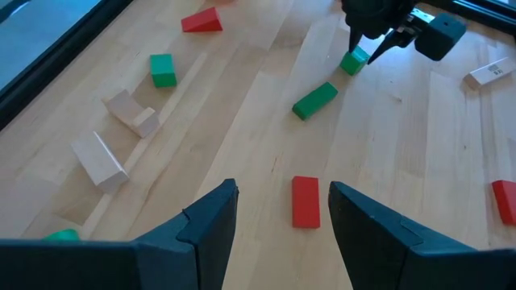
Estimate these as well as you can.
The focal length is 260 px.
[request] Reading the scene right to left like a line of text, which comes first, the green cube at (162, 64) or the red block at (305, 184)? Return JSON.
[reply] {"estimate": "the red block"}
[request] If the green cube at (162, 64) started tipping sideways toward the long green block at (309, 105), which side of the green cube at (162, 64), left or right as the camera sees it, would need a brace? Return JSON.
[reply] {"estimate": "right"}
